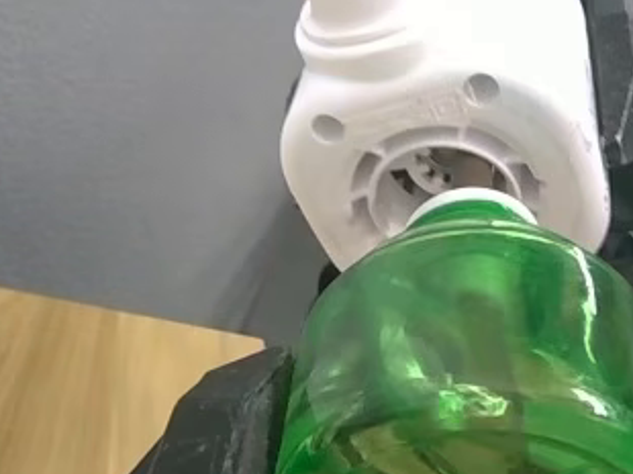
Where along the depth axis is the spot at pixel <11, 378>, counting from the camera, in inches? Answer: 18.3 in.
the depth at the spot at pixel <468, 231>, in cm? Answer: 9.1 cm.
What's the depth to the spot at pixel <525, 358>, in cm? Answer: 7.5 cm.
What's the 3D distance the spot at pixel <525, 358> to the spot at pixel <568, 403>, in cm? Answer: 0.6 cm.
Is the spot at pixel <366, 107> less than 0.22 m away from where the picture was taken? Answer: Yes.
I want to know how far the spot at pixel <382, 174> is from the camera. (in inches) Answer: 5.1 in.
